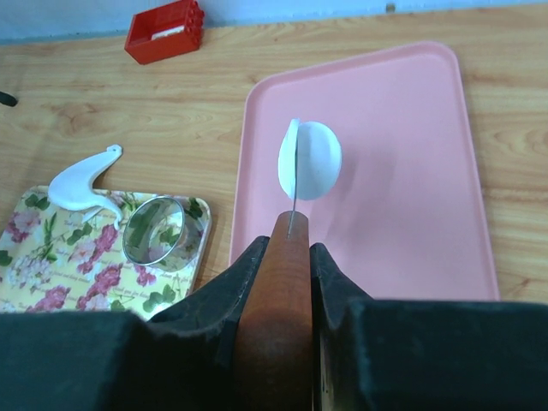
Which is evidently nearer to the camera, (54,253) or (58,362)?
(58,362)

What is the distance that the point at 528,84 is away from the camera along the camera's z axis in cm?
30.4

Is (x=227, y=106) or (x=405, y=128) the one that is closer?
(x=405, y=128)

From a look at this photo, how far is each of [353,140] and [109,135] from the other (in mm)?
333

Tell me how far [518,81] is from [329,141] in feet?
0.628

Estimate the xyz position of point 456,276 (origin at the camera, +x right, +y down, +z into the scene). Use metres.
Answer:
(0.140, 0.055, 0.270)

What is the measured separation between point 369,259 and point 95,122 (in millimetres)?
427

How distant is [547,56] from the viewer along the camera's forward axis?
0.306 meters

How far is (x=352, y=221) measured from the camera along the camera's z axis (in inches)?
12.64

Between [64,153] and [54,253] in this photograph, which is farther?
[64,153]

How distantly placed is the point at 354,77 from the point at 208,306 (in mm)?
347

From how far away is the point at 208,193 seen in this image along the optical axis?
0.400m

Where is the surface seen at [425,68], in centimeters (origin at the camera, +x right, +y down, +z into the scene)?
(15.0, -13.5, 34.8)

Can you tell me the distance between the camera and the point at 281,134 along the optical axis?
15.28 inches

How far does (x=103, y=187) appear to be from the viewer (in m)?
0.471

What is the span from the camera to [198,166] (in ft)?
1.380

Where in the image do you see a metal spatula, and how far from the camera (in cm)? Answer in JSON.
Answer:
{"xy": [280, 291], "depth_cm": 8.7}

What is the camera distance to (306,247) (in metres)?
0.124
